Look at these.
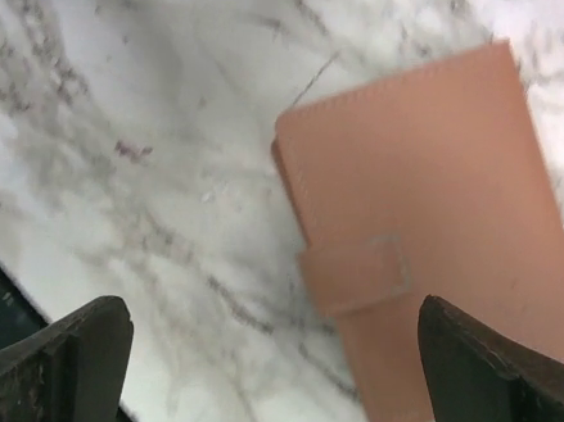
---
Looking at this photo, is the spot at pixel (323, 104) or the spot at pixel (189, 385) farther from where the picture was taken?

The spot at pixel (189, 385)

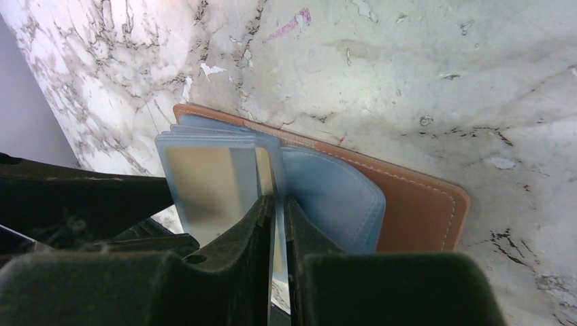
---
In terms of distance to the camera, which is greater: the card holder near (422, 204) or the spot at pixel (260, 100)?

The spot at pixel (260, 100)

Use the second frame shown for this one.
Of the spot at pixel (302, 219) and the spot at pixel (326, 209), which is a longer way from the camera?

The spot at pixel (326, 209)

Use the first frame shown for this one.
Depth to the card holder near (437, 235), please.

16.1 cm

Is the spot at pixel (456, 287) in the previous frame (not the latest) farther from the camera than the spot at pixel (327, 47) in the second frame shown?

Yes

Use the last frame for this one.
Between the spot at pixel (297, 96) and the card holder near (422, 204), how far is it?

6.2 cm

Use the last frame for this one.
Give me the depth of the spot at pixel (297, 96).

11.9 cm

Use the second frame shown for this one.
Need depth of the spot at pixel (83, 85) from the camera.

30.7 cm

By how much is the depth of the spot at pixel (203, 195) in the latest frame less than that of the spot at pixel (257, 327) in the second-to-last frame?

3.9 cm

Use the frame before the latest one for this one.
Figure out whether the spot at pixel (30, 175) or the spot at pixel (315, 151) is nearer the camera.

The spot at pixel (315, 151)

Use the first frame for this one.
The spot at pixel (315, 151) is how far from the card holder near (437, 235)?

4.3 cm

